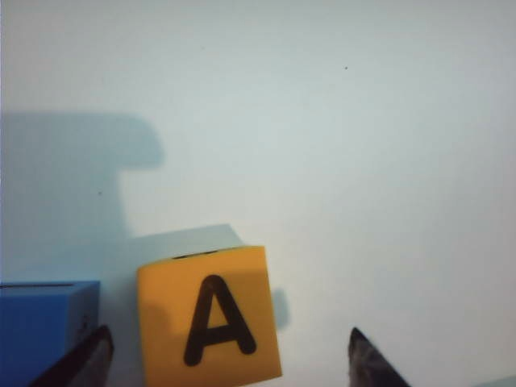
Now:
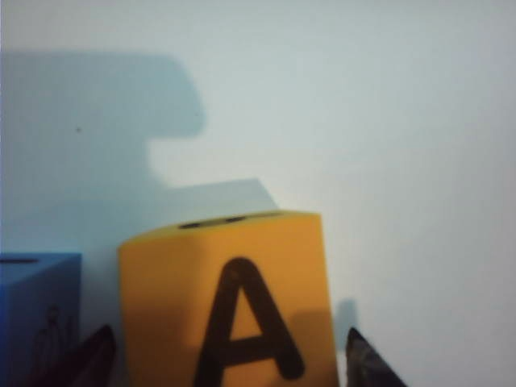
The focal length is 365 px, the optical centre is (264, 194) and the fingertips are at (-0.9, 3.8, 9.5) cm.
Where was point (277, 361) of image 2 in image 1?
[238, 342]
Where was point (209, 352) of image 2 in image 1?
[193, 336]
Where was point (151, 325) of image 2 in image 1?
[156, 319]
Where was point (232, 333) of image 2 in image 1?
[208, 323]
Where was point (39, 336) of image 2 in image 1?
[78, 334]
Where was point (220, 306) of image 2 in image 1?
[200, 306]
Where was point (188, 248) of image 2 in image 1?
[179, 269]
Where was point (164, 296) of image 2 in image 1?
[165, 300]
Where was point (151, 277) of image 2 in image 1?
[157, 288]
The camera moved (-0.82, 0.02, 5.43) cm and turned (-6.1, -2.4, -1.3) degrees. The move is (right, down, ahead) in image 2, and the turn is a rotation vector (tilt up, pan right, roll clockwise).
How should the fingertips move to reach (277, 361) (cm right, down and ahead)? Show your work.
Match in image 1: (238, 342)
Lens distortion: small
Without the rotation = (238, 342) rotated by (6.1, 2.4, 1.3) degrees = (251, 298)
Parallax in y = 298 − 361 = -63 px
Pixels from centre = 298 − 194 = 104 px
Depth = (focal length × move down − pixels from centre × move ahead) / parallax = (365 × 0.02 − 104 × 5.43) / (-63) = (7.3 − 564.72) / (-63) = -557.42 / (-63) = 8.8 cm
Right of the camera = (x − centre x) × depth / focal length = (277 − 264) × 8.8 / 365 = 0.3 cm
Down from the camera = (y − centre y) × depth / focal length = (361 − 194) × 8.8 / 365 = 4.0 cm
From the fingertips = (right, down, depth) − fingertips = (0.3, 4.0, 8.8) − (-0.9, 3.8, 9.5) = (1.2, 0.2, -0.7) cm
Would closing now pinch that exact spot? yes
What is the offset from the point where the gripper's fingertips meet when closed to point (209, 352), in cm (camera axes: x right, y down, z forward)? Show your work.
Match in image 1: (193, 336)
Lens distortion: small
Without the rotation = (193, 336) rotated by (6.1, 2.4, 1.3) degrees = (208, 291)
Parallax in y = 291 − 352 = -61 px
Pixels from centre = 291 − 194 = 97 px
Depth = (focal length × move down − pixels from centre × move ahead) / parallax = (365 × 0.02 − 97 × 5.43) / (-61) = (7.3 − 526.71) / (-61) = -519.41 / (-61) = 8.5 cm
Right of the camera = (x − centre x) × depth / focal length = (209 − 264) × 8.5 / 365 = -1.3 cm
Down from the camera = (y − centre y) × depth / focal length = (352 − 194) × 8.5 / 365 = 3.7 cm
From the fingertips = (right, down, depth) − fingertips = (-1.3, 3.7, 8.5) − (-0.9, 3.8, 9.5) = (-0.4, -0.1, -1.0) cm
Would closing now pinch that exact spot? yes
